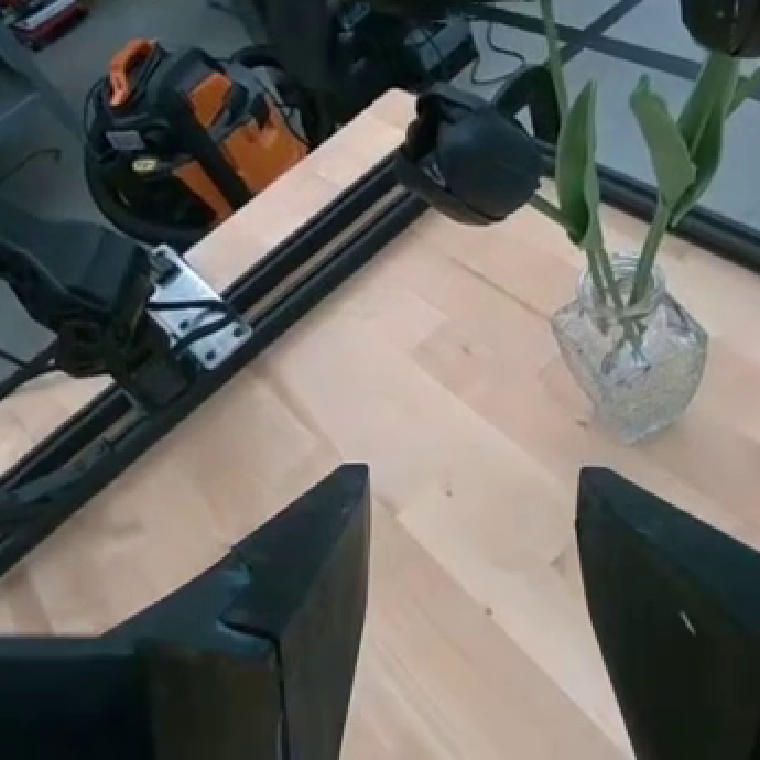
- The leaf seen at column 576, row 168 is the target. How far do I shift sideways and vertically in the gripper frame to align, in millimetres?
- 44 millimetres right / 35 millimetres up.
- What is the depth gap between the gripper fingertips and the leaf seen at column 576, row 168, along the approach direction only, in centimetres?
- 15.0 centimetres.
